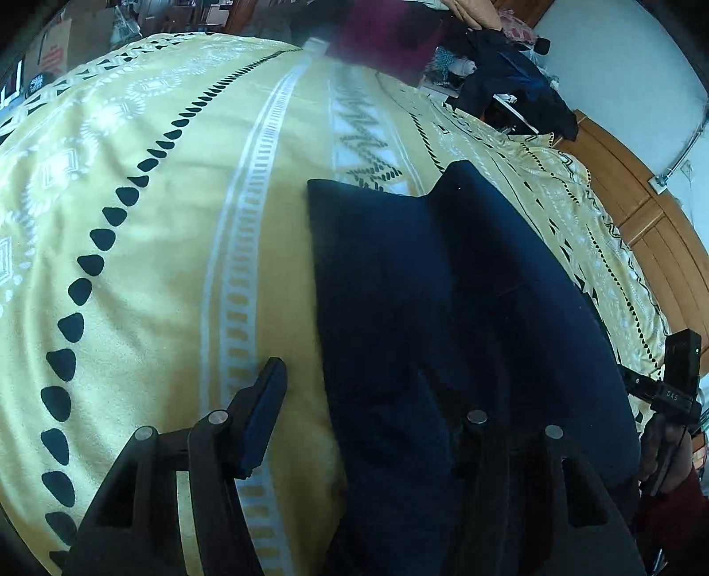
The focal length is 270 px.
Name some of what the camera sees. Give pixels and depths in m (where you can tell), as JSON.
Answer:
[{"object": "pale wall", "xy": [621, 58]}, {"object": "yellow patterned bedspread", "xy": [177, 231], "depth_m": 0.123}]

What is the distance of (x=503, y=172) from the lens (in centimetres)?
53.2

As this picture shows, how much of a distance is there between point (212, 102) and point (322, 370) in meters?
0.303

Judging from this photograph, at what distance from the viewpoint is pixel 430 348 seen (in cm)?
14.1

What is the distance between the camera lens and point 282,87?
1.001 ft

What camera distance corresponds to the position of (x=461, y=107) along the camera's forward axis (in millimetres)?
1039

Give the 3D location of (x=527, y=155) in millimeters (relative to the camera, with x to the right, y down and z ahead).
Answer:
(728, -586, 851)

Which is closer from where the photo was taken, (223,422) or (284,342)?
(223,422)

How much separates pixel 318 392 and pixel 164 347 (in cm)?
7.2

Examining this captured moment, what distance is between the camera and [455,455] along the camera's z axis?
0.062 metres

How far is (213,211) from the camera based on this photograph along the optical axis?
5.53 inches

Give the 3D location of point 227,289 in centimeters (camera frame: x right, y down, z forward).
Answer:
(-6.1, -0.2, 11.9)

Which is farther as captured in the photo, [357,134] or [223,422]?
[357,134]

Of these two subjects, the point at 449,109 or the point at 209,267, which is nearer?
the point at 209,267

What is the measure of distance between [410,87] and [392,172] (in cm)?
93.5

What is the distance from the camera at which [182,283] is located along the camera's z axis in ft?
0.362

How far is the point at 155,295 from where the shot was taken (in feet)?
0.330

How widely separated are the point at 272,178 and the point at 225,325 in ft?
0.391
